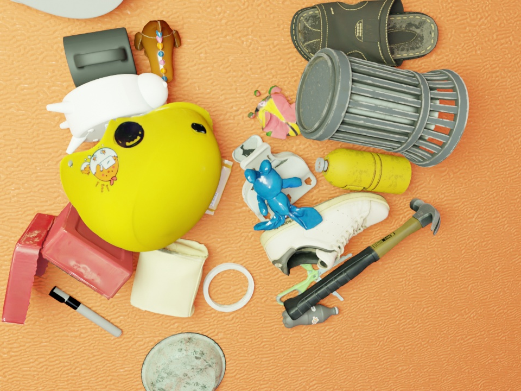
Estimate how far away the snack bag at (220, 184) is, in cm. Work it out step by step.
Edge pixels: (228, 160), (210, 214)
Actual size parallel to the image plane ≈ 9.8 cm
Size in pixels = √((228 - 210)² + (214 - 160)²) = 57 px
Focal length ≈ 500 px
Depth = focal length · actual size / size in pixels = 500 · 9.8 / 57 = 86.0 cm
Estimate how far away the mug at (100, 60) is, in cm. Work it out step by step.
Edge pixels: (67, 62), (131, 48)
Actual size parallel to the image plane ≈ 9.3 cm
Size in pixels = √((131 - 67)² + (62 - 48)²) = 66 px
Depth = focal length · actual size / size in pixels = 500 · 9.3 / 66 = 70.5 cm
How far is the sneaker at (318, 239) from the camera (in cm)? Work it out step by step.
Edge pixels: (271, 261), (388, 206)
Actual size parallel to the image plane ≈ 22.8 cm
Size in pixels = √((388 - 271)² + (261 - 206)²) = 129 px
Depth = focal length · actual size / size in pixels = 500 · 22.8 / 129 = 88.4 cm
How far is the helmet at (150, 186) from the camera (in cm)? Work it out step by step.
Edge pixels: (59, 176), (220, 176)
Actual size parallel to the image plane ≈ 23.2 cm
Size in pixels = 220 - 59 = 161 px
Depth = focal length · actual size / size in pixels = 500 · 23.2 / 161 = 72.0 cm
